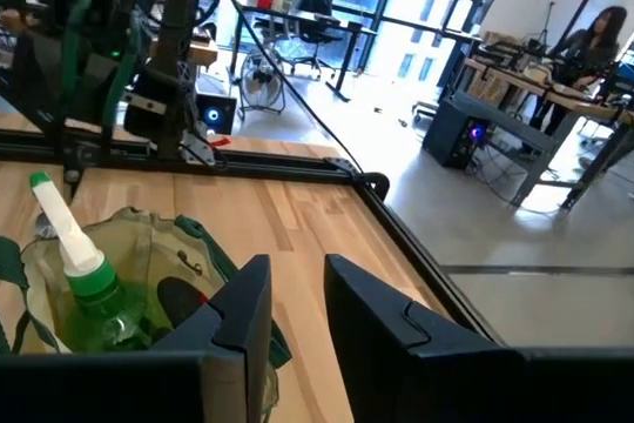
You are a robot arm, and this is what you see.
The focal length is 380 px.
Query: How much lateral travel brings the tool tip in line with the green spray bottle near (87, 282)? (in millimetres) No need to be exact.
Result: left: 130
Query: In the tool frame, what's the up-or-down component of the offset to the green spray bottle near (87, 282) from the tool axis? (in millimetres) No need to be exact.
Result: down: 78
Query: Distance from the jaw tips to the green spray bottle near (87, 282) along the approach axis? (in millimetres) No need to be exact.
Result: 122
